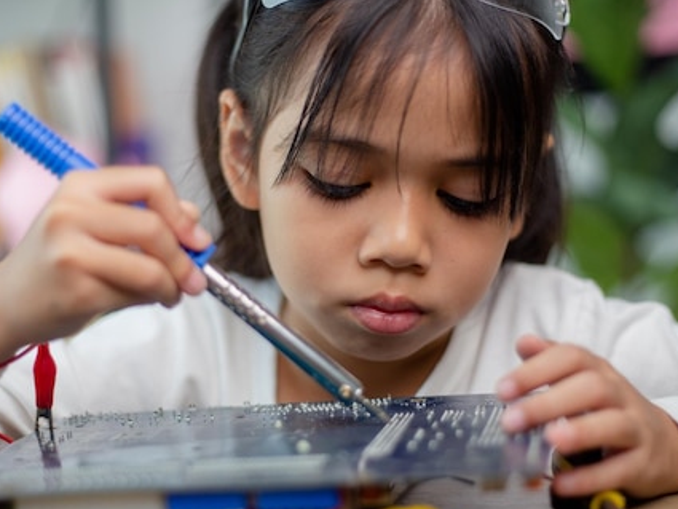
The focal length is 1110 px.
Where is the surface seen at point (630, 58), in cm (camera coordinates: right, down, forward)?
(42, -28, 161)

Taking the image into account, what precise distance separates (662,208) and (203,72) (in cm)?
78

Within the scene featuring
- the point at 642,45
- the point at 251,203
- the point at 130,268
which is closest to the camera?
the point at 130,268

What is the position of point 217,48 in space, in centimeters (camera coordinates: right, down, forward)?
(-11, -19, 100)

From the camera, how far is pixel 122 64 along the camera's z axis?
212 cm

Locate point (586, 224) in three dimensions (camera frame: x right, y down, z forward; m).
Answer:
(0.34, -0.04, 1.54)

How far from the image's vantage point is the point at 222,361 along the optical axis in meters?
0.96

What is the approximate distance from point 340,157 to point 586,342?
314 mm

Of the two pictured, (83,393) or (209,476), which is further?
(83,393)

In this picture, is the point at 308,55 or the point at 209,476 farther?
the point at 308,55

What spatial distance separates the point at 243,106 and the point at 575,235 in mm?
766

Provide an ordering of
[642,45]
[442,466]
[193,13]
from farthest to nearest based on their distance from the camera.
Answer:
[193,13] > [642,45] > [442,466]

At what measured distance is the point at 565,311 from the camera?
973mm

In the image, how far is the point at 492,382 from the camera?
94 cm

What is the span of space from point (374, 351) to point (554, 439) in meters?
0.27

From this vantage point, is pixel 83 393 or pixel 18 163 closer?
pixel 83 393

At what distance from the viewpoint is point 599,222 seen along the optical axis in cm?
154

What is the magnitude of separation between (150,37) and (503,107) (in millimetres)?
1559

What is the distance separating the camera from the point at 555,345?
0.64m

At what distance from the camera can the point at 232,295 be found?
63 centimetres

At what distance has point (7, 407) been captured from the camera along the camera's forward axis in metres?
0.78

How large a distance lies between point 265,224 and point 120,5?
4.98ft

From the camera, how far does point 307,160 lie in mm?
767
